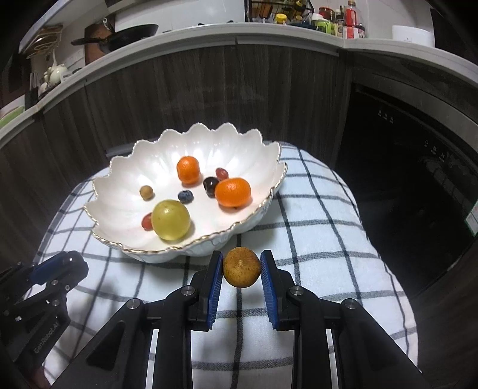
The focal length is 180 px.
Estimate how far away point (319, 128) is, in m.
0.624
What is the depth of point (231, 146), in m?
0.319
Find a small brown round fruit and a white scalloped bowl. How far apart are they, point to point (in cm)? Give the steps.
Small brown round fruit: pixel (241, 270), depth ≈ 10.7 cm
White scalloped bowl: pixel (128, 179), depth ≈ 27.6 cm
Difference in the image plane ≈ 21.5 cm
Depth difference = 27.6 - 10.7 = 16.9 cm
Distance = √(difference in the image plane² + depth difference²) = √(21.5² + 16.9²) = 27.3 cm
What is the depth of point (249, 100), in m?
0.549
